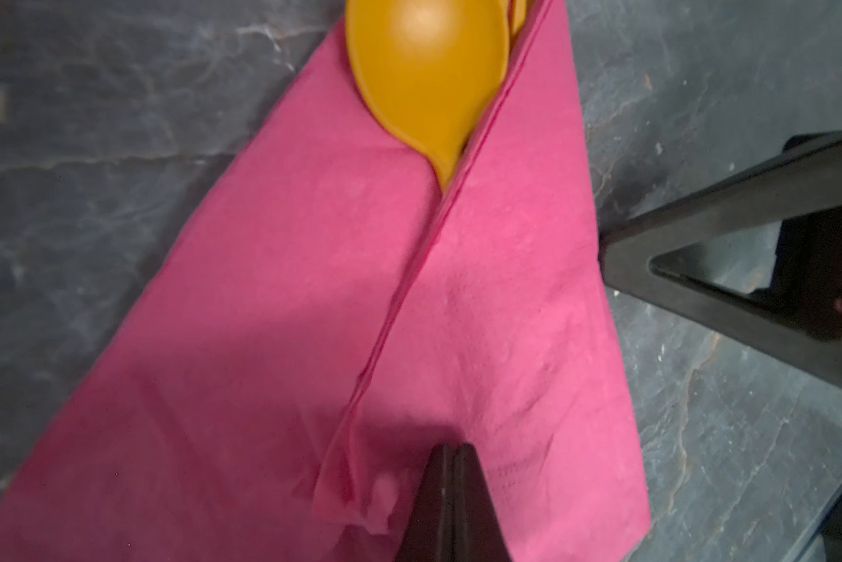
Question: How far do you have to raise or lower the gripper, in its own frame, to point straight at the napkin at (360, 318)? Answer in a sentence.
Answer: The gripper should go 4.3 cm up.

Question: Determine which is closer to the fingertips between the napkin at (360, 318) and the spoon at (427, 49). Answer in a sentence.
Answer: I'd say the napkin.

